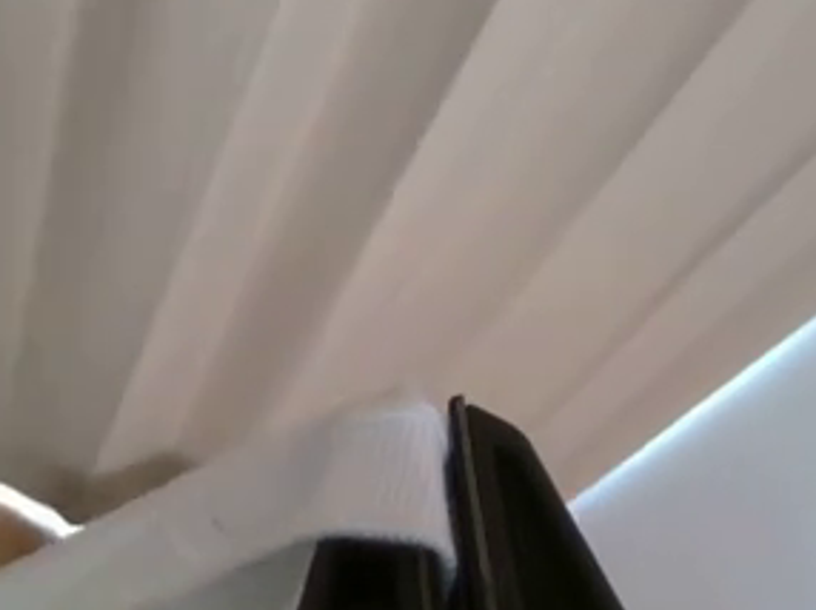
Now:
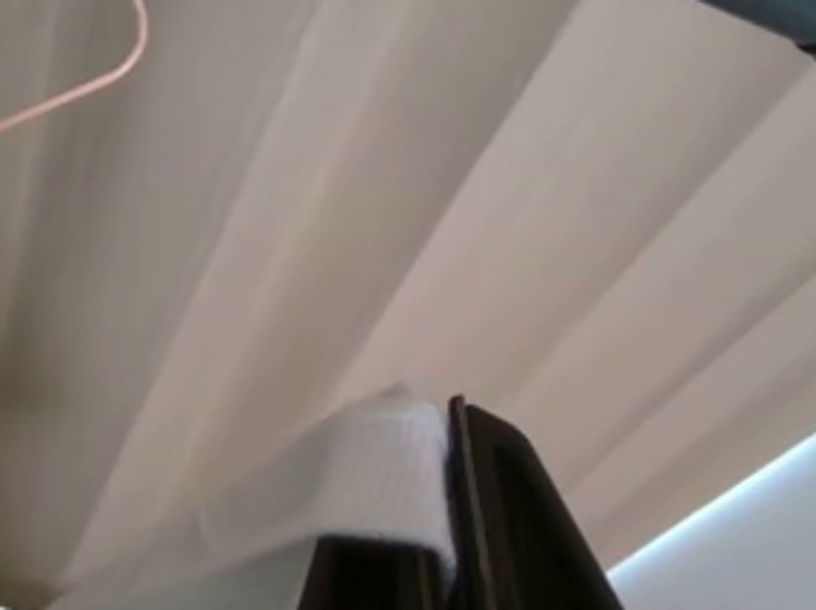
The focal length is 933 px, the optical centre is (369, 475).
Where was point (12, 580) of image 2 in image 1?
[47, 477]
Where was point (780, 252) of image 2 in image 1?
[777, 118]
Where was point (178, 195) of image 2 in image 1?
[204, 52]
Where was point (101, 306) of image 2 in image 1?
[132, 171]
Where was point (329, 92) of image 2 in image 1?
out of view
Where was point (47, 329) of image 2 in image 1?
[81, 198]
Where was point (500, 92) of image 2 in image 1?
out of view
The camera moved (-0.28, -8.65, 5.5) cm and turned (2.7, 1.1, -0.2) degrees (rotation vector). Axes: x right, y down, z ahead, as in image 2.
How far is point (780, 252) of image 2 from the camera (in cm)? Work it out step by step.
Same point in image 1: (777, 118)
Lens distortion: small
With the camera's turn undone = (777, 118) rotated by (-2.7, -1.1, 0.2) degrees = (750, 172)
Parallax in y = 172 - 252 = -80 px
Pixels from centre = 172 - 475 = -303 px
Depth = (focal length * move down - pixels from centre * move ahead) / parallax = (933 * (-8.65) - (-303) * 5.5) / (-80) = (-8070.45 - (-1666.5)) / (-80) = -6403.95 / (-80) = 80.0 cm
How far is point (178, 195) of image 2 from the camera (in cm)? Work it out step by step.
Same point in image 1: (204, 52)
Lens distortion: small
With the camera's turn undone = (204, 52) rotated by (-2.7, -1.1, 0.2) degrees = (190, 102)
Parallax in y = 102 - 195 = -93 px
Pixels from centre = 102 - 475 = -373 px
Depth = (focal length * move down - pixels from centre * move ahead) / parallax = (933 * (-8.65) - (-373) * 5.5) / (-93) = (-8070.45 - (-2051.5)) / (-93) = -6018.95 / (-93) = 64.7 cm
